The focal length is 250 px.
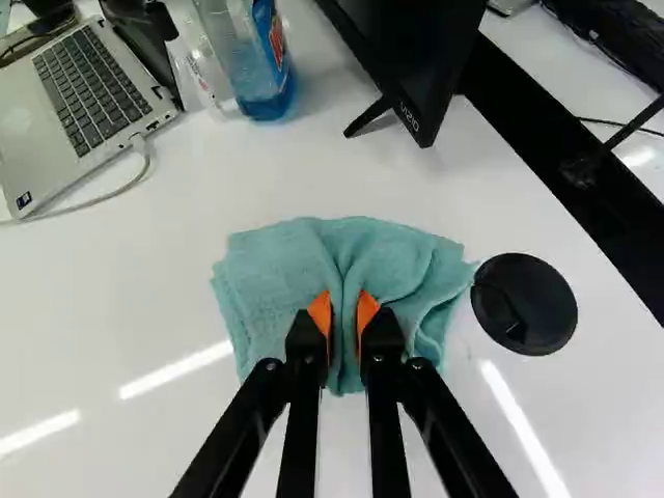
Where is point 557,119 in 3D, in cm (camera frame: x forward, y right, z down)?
(27.6, 24.5, -15.8)

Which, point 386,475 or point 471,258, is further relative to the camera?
point 471,258

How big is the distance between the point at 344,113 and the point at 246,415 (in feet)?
1.019

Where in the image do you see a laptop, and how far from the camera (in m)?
[91, 89], 0.313 m

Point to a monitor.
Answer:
(410, 58)

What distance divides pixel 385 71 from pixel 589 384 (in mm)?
317

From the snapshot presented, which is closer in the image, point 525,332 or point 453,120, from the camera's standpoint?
point 525,332

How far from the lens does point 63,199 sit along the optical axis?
27.1 cm

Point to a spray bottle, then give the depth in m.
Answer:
(267, 95), 0.266 m

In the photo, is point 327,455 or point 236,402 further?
point 327,455

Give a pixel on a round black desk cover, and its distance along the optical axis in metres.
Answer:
[525,304], 0.213 metres

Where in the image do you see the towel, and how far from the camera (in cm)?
[273,273], 19.9 cm

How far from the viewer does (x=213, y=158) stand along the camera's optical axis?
28.2cm

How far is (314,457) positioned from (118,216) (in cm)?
31.2

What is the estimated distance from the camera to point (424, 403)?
0.356 ft

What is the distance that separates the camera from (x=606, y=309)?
0.681 ft

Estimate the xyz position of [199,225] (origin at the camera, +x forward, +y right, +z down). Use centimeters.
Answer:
(25.3, -14.6, -3.4)

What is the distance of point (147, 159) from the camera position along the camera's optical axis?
27.8cm

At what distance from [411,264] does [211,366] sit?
0.186 meters

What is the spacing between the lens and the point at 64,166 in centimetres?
27.5

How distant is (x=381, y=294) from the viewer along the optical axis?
7.29 inches

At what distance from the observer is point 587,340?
0.657ft
